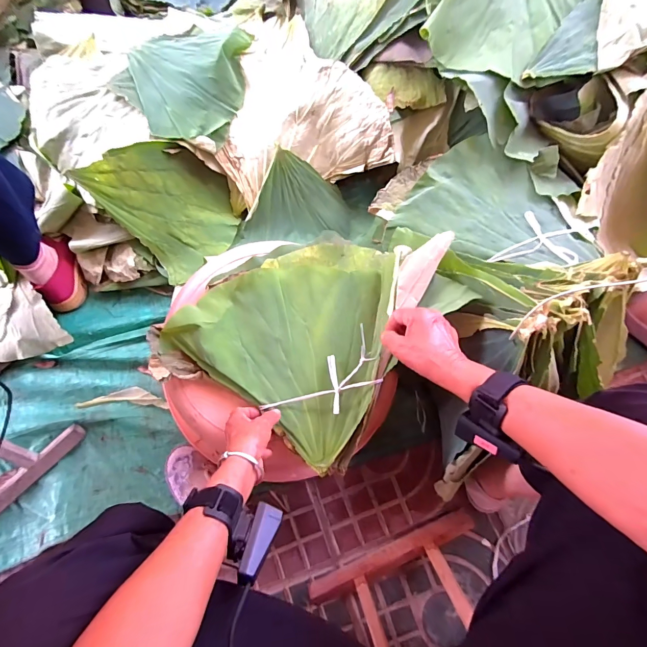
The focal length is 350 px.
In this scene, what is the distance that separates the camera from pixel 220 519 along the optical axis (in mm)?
337

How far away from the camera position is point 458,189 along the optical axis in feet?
2.147

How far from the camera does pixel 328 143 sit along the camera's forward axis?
2.439ft

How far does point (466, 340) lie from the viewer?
552mm

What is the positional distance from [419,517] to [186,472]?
446 millimetres

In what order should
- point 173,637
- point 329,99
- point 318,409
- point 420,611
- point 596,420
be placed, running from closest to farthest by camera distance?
point 173,637 < point 596,420 < point 318,409 < point 420,611 < point 329,99

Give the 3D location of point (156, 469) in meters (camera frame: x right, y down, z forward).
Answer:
(-0.332, 0.290, 0.697)

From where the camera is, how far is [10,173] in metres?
0.623

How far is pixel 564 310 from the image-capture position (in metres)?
0.447

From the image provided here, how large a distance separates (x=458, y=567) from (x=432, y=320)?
522 mm

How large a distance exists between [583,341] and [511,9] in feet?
2.044

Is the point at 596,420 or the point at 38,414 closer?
the point at 596,420

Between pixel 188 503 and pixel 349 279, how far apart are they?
1.244ft

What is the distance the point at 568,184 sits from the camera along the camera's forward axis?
2.160 feet

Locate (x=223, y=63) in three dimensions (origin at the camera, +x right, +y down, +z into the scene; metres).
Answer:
(-0.202, -0.523, 0.706)

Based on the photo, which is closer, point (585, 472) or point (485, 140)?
point (585, 472)

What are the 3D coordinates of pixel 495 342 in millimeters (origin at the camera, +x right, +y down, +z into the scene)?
(244, 27, 498)

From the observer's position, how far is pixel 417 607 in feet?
2.055

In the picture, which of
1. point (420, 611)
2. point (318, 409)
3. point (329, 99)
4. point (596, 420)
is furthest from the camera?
point (329, 99)

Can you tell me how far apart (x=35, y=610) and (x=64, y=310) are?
63.7 centimetres

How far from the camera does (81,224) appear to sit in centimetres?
76.2

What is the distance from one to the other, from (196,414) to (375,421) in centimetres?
33.7

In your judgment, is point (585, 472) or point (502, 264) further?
point (502, 264)
